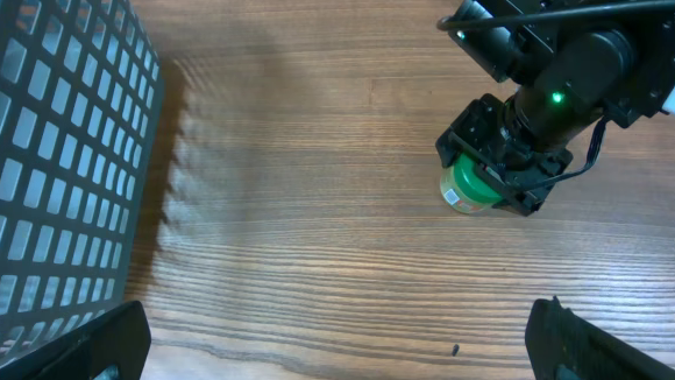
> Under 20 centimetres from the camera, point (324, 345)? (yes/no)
no
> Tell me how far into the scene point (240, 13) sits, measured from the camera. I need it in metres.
0.525 metres
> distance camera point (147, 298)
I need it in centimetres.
42.6 centimetres
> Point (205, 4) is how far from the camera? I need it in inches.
20.9 inches
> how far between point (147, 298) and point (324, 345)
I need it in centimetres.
20.6 centimetres
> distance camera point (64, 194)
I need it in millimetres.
294 millimetres
